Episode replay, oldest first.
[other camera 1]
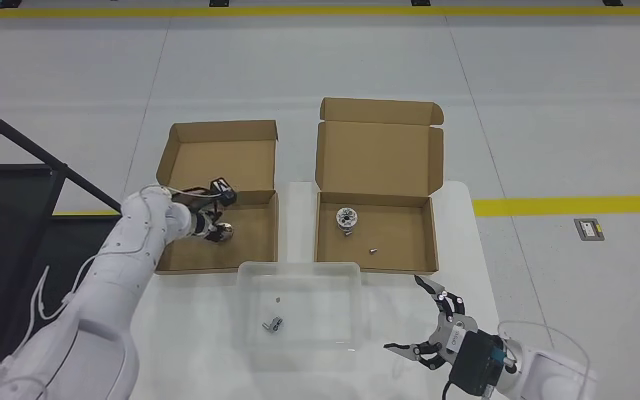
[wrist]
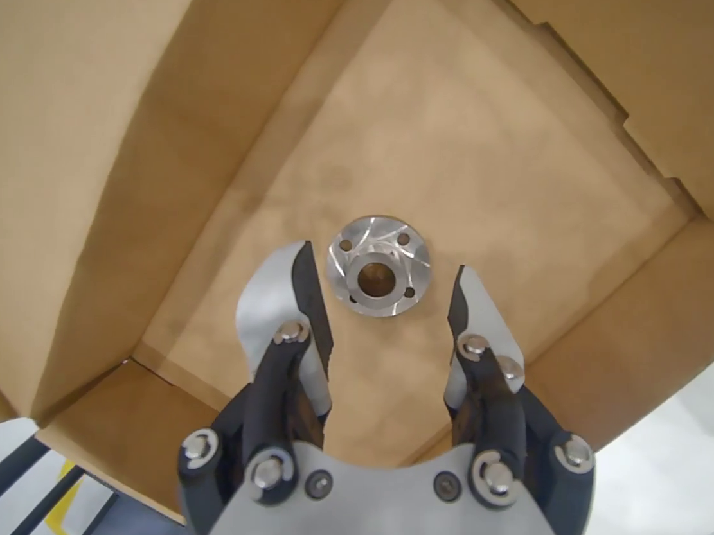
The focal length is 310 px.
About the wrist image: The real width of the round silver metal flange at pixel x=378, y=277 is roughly 5.3 centimeters.
